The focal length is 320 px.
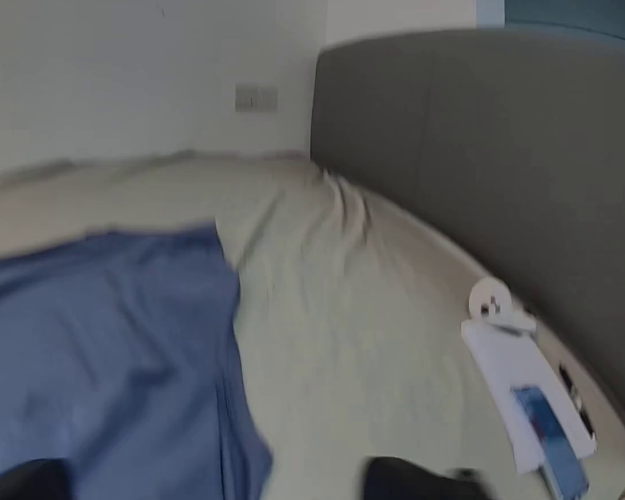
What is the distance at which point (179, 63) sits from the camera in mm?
1108

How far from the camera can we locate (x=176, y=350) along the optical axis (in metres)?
0.287

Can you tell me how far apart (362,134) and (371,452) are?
960mm

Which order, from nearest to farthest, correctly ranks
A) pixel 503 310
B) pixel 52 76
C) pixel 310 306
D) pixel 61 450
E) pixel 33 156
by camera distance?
1. pixel 61 450
2. pixel 310 306
3. pixel 503 310
4. pixel 52 76
5. pixel 33 156

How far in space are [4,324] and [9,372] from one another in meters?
0.091

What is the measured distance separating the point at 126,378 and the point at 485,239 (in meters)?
0.653

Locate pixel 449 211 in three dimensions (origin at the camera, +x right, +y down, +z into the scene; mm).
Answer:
(310, -93, 702)

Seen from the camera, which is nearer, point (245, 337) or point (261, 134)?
point (245, 337)

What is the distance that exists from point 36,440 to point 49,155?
4.447 ft

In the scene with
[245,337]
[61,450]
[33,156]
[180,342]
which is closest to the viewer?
[61,450]

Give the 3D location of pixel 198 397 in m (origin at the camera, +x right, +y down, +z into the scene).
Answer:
(-0.093, 0.124, 0.240)

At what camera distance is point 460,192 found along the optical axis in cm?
67.0

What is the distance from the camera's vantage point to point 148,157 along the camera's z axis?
114.8cm

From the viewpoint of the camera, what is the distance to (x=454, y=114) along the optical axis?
2.145 feet

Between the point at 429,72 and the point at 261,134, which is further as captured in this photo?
the point at 261,134

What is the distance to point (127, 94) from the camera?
1077 mm

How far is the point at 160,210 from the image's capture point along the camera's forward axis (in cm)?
62.6

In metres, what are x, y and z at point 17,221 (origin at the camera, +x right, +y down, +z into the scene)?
(-0.636, -0.101, 0.512)

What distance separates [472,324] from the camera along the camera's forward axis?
0.428 m

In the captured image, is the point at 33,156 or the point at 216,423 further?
the point at 33,156

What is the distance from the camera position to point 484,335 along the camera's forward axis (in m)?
0.409

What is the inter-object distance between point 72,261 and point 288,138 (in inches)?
46.07

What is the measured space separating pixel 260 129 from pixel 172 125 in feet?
1.208
